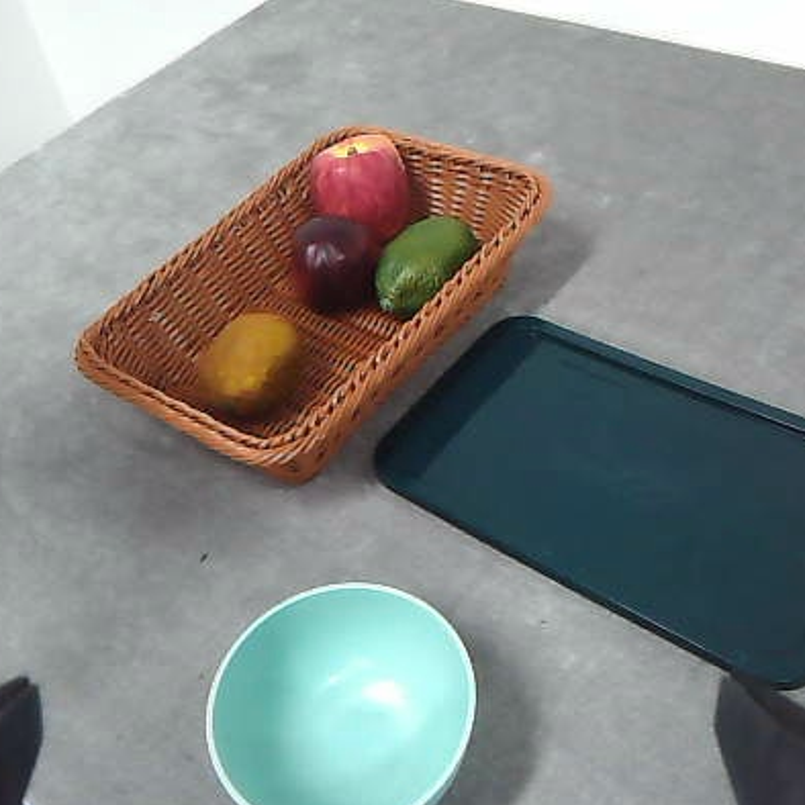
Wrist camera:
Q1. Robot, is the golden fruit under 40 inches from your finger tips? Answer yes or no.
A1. yes

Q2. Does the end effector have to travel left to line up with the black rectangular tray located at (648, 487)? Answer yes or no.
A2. no

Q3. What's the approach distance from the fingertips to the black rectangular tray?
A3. 14.6 inches

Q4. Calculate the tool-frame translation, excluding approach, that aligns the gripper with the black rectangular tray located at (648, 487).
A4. right 5.9 inches, down 4.5 inches

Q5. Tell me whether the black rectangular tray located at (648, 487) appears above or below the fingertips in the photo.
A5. above

